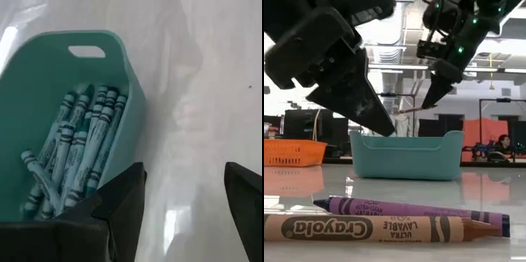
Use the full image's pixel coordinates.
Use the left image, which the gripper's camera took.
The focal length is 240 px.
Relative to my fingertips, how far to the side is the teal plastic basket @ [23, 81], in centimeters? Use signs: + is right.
-12.2
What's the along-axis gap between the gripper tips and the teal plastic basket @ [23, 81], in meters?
0.093
